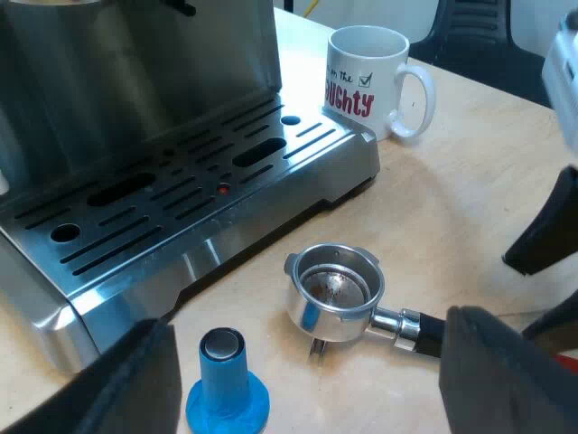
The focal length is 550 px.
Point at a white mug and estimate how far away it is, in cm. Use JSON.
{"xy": [368, 68], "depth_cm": 52.6}
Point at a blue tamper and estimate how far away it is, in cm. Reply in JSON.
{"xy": [228, 401], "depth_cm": 31.1}
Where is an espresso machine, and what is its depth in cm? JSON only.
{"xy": [155, 151], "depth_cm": 46.0}
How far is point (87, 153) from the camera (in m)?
0.431
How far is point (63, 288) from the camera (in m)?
0.340
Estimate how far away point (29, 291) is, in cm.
34.2
